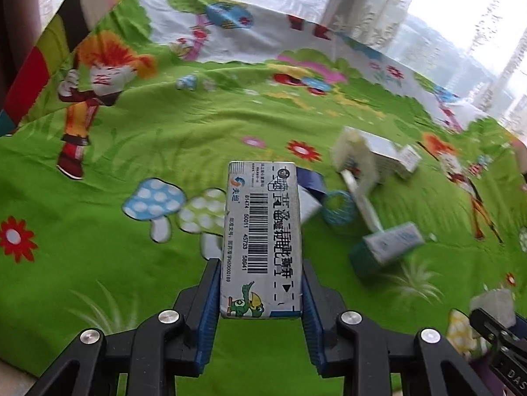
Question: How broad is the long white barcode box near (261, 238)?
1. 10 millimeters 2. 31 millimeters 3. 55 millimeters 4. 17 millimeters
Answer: 2.

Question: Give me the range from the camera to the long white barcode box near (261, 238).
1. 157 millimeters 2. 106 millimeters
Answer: 2.

